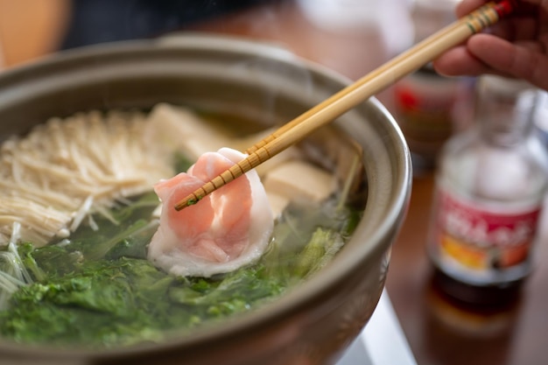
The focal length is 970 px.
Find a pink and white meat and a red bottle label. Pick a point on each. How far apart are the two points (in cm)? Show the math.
Pink and white meat: at (211, 221), depth ≈ 54.3 cm
Red bottle label: at (482, 235), depth ≈ 65.6 cm
Gap across the image ≈ 17.7 cm
Depth gap = 65.6 − 54.3 = 11.3 cm
Total distance = √(gap across the image² + depth gap²) = √(17.7² + 11.3²) = 21.0 cm
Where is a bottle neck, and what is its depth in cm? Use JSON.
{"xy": [505, 114], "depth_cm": 67.1}
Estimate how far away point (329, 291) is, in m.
0.452
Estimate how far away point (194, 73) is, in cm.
65.3
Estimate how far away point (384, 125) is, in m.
0.544
